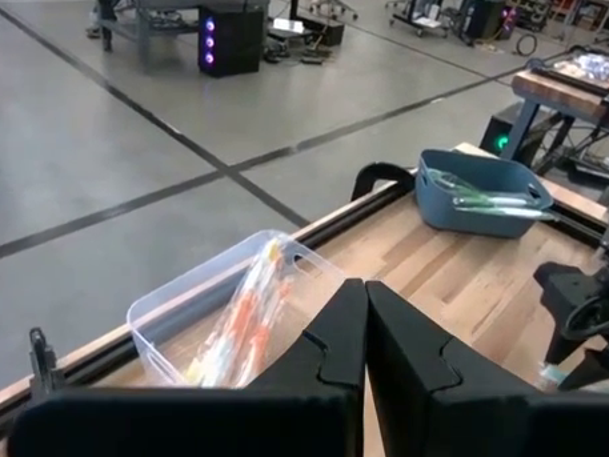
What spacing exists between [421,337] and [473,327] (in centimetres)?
50.6

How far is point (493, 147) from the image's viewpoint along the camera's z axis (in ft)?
7.205

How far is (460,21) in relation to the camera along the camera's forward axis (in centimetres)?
552.7

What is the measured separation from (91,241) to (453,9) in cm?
559.8

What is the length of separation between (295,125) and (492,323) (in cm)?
262.0

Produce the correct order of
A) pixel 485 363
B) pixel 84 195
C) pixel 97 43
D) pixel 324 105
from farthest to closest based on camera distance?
pixel 97 43, pixel 324 105, pixel 84 195, pixel 485 363

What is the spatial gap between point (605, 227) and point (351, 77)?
355.6 cm

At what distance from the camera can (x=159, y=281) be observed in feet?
5.485

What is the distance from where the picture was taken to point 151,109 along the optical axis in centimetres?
288.1

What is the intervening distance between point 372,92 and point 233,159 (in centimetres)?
180.6

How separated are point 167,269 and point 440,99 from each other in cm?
314.3

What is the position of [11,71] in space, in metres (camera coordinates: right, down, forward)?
(-1.995, -1.072, 3.019)

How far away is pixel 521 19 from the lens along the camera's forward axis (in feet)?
18.545

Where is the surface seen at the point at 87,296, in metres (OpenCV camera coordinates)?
(-0.774, 0.243, 1.569)

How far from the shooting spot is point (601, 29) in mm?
5190

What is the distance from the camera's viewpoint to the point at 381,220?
0.687 m

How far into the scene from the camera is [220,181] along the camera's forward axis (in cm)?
230.8

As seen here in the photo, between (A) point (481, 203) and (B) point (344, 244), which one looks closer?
(B) point (344, 244)

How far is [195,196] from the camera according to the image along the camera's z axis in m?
2.169

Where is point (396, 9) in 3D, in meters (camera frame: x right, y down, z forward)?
(1.257, -2.976, 5.812)

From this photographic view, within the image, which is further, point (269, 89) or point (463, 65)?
point (463, 65)

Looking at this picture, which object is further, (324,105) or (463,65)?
(463,65)

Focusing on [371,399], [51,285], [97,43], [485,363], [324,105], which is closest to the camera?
[485,363]
